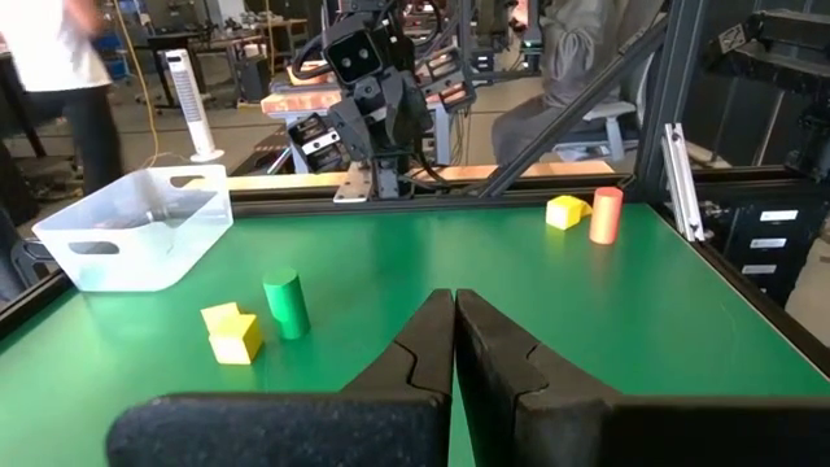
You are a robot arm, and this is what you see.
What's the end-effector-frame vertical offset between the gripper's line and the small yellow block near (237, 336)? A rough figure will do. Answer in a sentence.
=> The up/down offset of the small yellow block near (237, 336) from the tool axis, in the tool frame, is 139 millimetres down.
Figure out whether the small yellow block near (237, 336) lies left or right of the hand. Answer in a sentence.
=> Relative to the gripper, the small yellow block near (237, 336) is on the left.
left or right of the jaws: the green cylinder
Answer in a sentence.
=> The green cylinder lies to the gripper's left.
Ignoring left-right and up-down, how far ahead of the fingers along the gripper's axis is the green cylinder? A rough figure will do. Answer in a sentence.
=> The green cylinder lies ahead of the gripper tips, along the gripper axis, by 223 millimetres.
